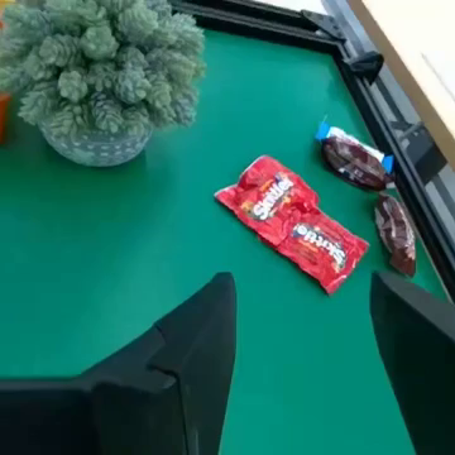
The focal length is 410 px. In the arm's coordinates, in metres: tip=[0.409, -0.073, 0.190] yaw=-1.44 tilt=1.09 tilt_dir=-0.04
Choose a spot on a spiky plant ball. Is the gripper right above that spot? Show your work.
Spiky plant ball: at (100, 63)
Going straight down, the gripper lands at: (180, 446)
Gap right in the image ≈ -0.097 m
Gap up in the image ≈ 0.196 m
Image right, in the arm's axes = (cos(yaw), sin(yaw)) = (cos(-1.44), sin(-1.44)) = (0.130, -0.991)
Image up, in the arm's axes = (-sin(yaw), cos(yaw)) = (0.991, 0.130)
Move = gap right × image right + gap up × image up = -0.097 × (0.130, -0.991) + 0.196 × (0.991, 0.130) = (0.182, 0.122) m
New position = tip + move = (0.409, -0.073) + (0.182, 0.122) = (0.591, 0.049) m
Distance to move = √(0.182² + 0.122²) = 0.219 m
Lined up (within 0.02 m)? 0.219 ≥ 0.02, so no
